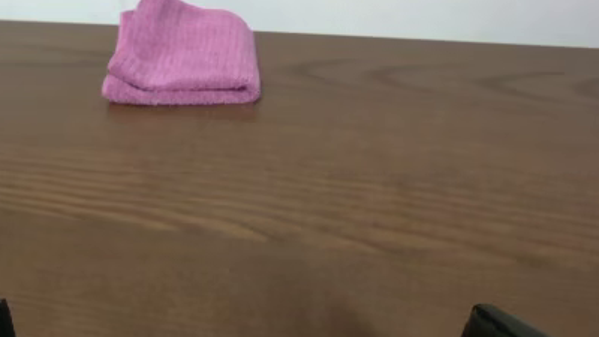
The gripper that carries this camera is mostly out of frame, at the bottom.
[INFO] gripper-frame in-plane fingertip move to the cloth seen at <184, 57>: left 47 millimeters and down 56 millimeters
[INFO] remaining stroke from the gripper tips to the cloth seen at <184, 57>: 406 millimeters
